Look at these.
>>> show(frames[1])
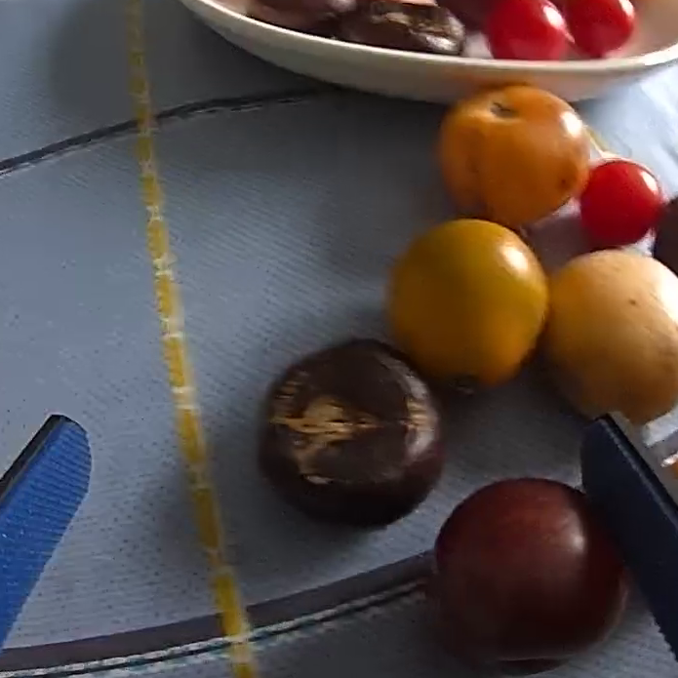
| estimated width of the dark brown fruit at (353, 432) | 3.9 centimeters. |
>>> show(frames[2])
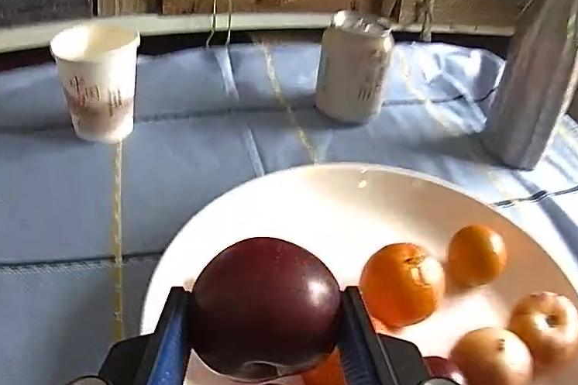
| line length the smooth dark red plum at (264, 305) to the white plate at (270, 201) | 19.3 centimeters. |
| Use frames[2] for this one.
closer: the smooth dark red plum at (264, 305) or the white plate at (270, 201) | The smooth dark red plum. |
